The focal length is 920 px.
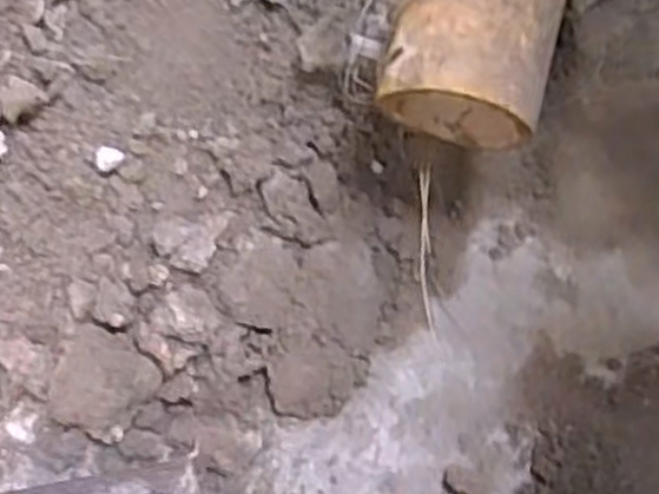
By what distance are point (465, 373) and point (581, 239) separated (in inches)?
4.09

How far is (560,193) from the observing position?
1.761 ft

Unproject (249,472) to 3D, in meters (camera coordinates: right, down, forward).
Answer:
(-0.043, 0.121, 0.486)

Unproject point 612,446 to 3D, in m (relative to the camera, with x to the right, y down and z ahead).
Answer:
(0.152, 0.108, 0.497)

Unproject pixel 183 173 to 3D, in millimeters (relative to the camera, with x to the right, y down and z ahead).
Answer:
(-80, -39, 504)

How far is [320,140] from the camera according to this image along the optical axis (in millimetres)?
511

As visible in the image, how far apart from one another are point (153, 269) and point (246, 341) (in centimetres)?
6.0

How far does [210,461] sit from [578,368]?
0.699 ft

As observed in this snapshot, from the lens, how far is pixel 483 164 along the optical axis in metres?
0.53

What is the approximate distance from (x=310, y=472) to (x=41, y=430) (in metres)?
0.14

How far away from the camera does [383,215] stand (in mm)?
518

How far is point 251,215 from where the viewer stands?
1.642ft

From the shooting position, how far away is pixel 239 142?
502mm

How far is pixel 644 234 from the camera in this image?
1.779ft

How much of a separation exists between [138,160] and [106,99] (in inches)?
1.50

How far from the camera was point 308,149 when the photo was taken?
0.51m

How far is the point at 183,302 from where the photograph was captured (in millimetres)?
462
